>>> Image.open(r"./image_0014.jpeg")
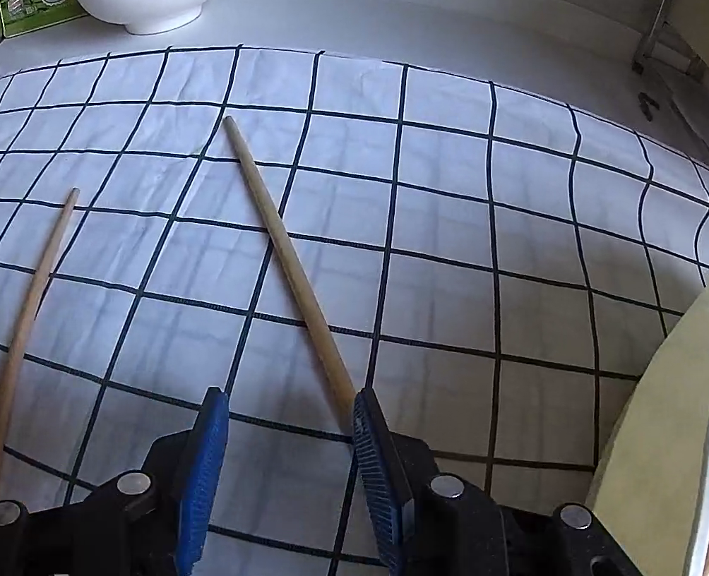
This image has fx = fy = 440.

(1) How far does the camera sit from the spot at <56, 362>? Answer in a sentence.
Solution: The spot at <56, 362> is at a depth of 13.9 centimeters.
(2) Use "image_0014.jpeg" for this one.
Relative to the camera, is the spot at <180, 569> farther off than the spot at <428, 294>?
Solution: no
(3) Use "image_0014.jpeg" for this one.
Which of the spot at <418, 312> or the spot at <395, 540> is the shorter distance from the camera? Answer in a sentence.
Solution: In the comparison between the spot at <418, 312> and the spot at <395, 540>, the closer to the camera is the spot at <395, 540>.
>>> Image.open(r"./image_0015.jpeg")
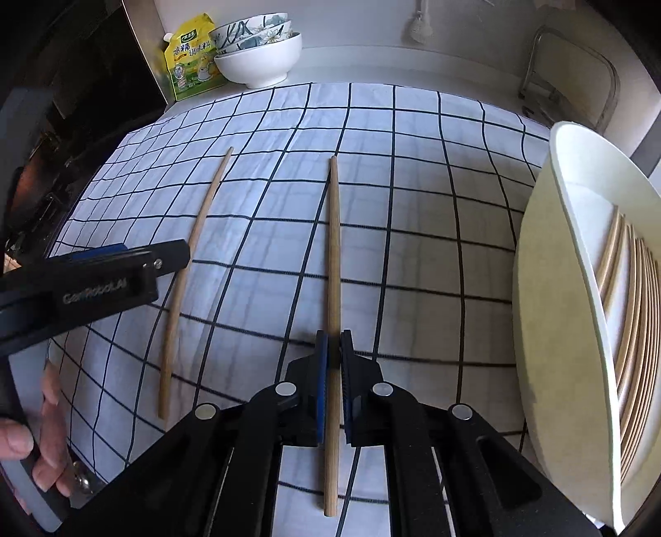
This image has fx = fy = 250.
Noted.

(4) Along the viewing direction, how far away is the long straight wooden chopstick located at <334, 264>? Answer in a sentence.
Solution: The range from the camera to the long straight wooden chopstick located at <334, 264> is 14.9 centimeters.
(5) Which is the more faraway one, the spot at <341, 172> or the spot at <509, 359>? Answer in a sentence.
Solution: When the spot at <341, 172> and the spot at <509, 359> are compared by camera distance, the farther is the spot at <341, 172>.
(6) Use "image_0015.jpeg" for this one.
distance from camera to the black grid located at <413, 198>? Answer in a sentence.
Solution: The camera sees the black grid located at <413, 198> at a depth of 16.7 centimeters.
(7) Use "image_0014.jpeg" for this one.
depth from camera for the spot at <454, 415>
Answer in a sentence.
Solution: Along the camera's viewing axis, the spot at <454, 415> is 14.7 centimeters out.
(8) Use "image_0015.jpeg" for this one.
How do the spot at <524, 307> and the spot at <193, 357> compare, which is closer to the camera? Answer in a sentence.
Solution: Comparing the spot at <524, 307> with the spot at <193, 357>, the nearer to the camera is the spot at <524, 307>.
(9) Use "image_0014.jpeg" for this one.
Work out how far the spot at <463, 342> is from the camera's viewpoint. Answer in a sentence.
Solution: The image puts the spot at <463, 342> at a depth of 16.2 centimeters.
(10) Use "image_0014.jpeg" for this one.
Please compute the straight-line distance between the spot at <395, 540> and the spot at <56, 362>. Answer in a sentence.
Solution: The distance of the spot at <395, 540> from the spot at <56, 362> is about 14.3 centimeters.
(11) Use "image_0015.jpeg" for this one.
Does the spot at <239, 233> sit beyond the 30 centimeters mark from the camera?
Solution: no
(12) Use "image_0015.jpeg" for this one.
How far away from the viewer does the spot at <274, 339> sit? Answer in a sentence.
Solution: From the look of it, the spot at <274, 339> is 13.4 centimeters from the camera.
